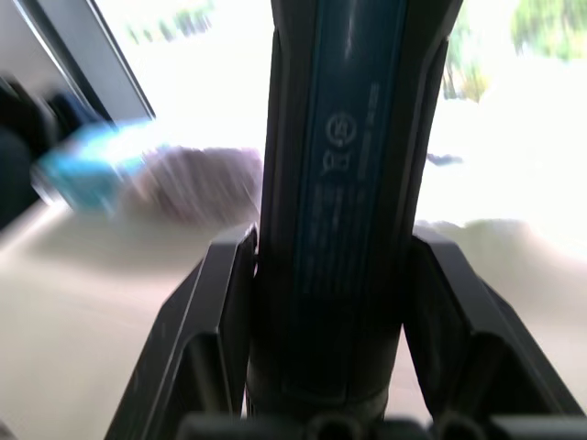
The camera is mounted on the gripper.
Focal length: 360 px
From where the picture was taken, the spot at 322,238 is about 2.7 inches away.
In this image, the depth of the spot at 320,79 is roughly 2.4 inches.
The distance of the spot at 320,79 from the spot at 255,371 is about 2.6 inches.
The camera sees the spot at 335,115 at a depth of 2.5 inches.
